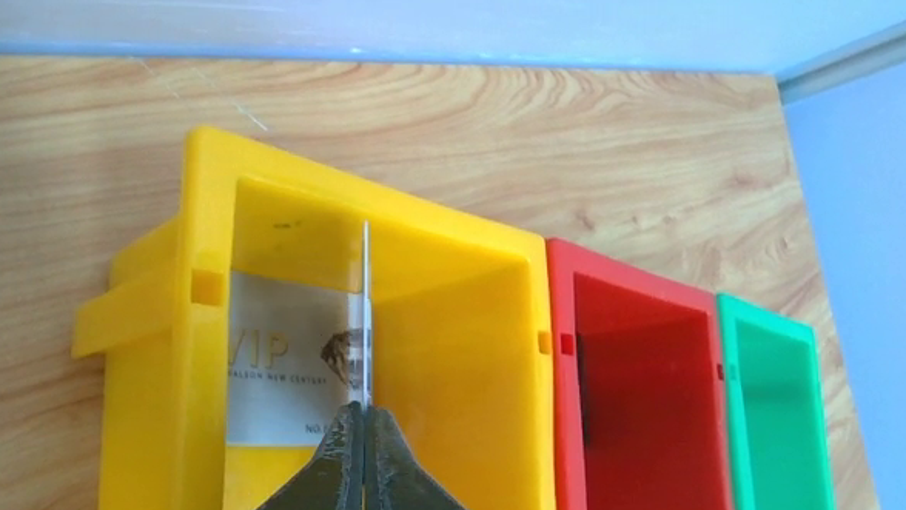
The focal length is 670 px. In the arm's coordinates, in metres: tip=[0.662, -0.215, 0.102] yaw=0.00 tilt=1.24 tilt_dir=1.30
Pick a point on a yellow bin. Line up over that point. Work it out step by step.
Yellow bin: at (275, 211)
Going straight down, the gripper lands at: (224, 444)
Offset right in the picture ≈ -0.019 m, after correcting for the viewing angle (in raw pixels, the point is right of the landing spot)
Offset up in the picture ≈ 0.049 m
Picture right, in the arm's axes = (cos(yaw), sin(yaw)) = (cos(0.00), sin(0.00)) = (1.000, 0.000)
Picture up, in the arm's axes = (-sin(yaw), cos(yaw)) = (0.000, 1.000)
Move = offset right × picture right + offset up × picture up = -0.019 × (1.000, 0.000) + 0.049 × (0.000, 1.000) = (-0.019, 0.049) m
Target = tip + move = (0.662, -0.215) + (-0.019, 0.049) = (0.643, -0.166) m
Distance to move = √((-0.019)² + 0.049²) = 0.053 m
Lined up before moving (within 0.02 m)? 0.053 ≥ 0.02, so no
